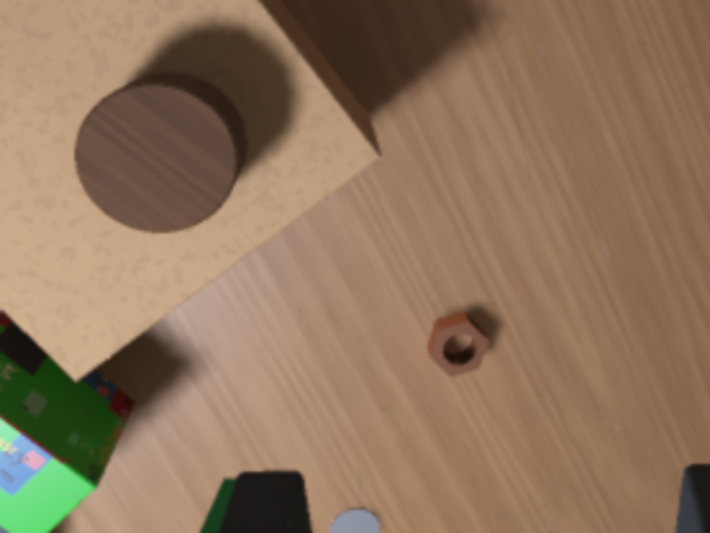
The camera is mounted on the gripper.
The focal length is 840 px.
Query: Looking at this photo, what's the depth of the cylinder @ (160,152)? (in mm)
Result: It's roughly 272 millimeters from the lens.
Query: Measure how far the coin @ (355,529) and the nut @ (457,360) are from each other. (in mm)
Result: Looks like 106 millimeters.
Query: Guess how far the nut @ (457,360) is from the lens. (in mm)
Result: Depth: 421 millimeters.
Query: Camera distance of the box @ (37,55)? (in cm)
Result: Approximately 29.0 centimeters.
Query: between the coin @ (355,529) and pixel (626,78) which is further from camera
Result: I'd go with the coin @ (355,529).
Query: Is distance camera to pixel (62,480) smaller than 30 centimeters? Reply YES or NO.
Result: NO
